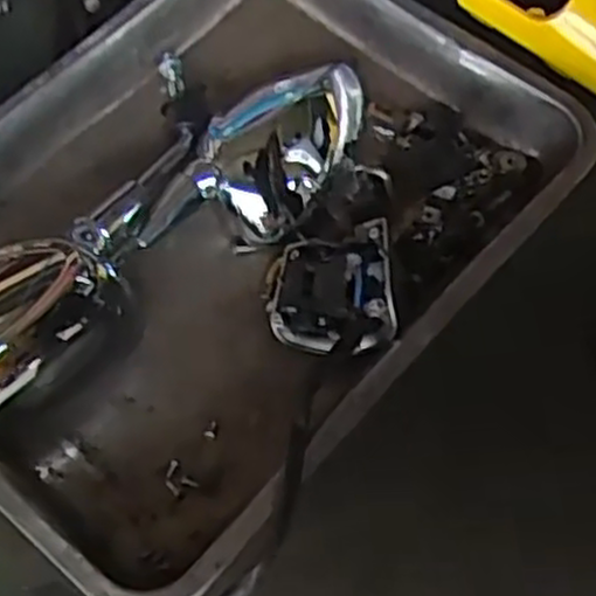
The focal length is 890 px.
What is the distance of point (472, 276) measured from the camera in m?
0.485

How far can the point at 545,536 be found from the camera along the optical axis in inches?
18.01

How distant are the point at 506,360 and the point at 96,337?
0.230 meters

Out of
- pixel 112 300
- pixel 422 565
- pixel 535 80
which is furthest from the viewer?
pixel 535 80

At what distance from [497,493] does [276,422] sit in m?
0.123

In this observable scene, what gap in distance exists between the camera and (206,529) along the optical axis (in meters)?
0.456

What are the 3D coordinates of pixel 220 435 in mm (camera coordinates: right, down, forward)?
(-43, 76, 486)

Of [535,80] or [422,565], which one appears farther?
[535,80]

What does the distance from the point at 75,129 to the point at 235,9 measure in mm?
149

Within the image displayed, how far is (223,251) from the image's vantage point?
545mm

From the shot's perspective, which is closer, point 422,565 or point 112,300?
point 422,565

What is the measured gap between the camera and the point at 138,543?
0.453 m

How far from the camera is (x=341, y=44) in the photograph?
61.0cm

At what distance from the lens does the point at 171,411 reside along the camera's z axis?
0.494 metres

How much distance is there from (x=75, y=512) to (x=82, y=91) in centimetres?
26.5

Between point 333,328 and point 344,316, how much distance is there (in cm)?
1.0

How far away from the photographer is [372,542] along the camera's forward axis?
1.509ft

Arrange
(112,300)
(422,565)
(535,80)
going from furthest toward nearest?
(535,80) > (112,300) > (422,565)

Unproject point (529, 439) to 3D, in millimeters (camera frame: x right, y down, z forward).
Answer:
(124, 76, 477)

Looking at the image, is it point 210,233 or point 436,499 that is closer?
point 436,499

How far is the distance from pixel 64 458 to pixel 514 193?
313mm

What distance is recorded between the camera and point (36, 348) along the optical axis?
0.504 metres

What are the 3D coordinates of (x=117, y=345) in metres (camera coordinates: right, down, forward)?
(-0.104, 0.027, 0.504)
